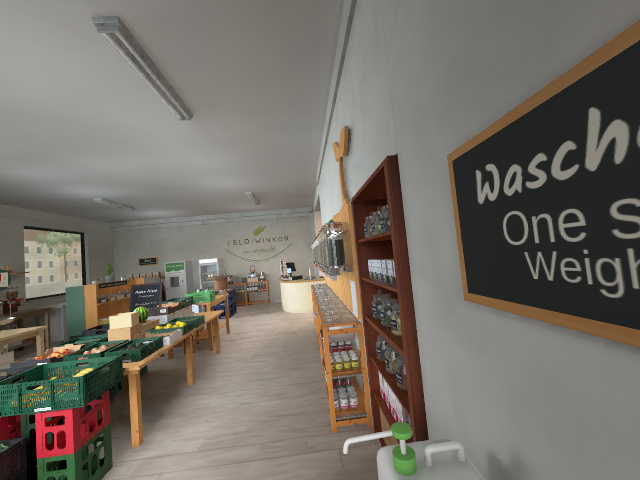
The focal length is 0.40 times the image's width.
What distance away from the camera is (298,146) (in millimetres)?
4204

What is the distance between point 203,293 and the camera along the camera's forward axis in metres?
4.697

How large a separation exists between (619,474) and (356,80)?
2.030 metres

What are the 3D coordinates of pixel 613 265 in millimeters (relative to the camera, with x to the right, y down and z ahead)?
(421, 37, 392)

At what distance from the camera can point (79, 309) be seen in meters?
5.169

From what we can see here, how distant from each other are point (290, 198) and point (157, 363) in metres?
5.009

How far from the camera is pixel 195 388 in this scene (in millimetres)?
3288

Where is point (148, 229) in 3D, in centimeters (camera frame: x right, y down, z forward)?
(-577.7, -35.4, 921.2)

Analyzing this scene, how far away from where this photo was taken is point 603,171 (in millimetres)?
395

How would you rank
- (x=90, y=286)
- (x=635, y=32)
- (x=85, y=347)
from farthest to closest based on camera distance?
(x=90, y=286) > (x=85, y=347) > (x=635, y=32)

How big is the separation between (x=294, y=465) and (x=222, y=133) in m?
3.567

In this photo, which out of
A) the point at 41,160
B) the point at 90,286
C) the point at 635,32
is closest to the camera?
the point at 635,32

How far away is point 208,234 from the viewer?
9.323m

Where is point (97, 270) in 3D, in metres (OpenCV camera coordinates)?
(-6.771, 0.928, 8.322)

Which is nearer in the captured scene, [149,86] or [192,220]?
[149,86]

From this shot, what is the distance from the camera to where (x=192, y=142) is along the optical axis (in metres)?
3.742

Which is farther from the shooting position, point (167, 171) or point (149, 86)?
point (167, 171)

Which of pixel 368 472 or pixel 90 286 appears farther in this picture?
pixel 90 286

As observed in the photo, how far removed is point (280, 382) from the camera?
324.1cm

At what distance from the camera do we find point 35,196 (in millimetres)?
5486

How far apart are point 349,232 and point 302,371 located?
2151mm

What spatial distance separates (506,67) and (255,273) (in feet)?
29.470

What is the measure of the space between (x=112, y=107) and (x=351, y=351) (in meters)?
3.399
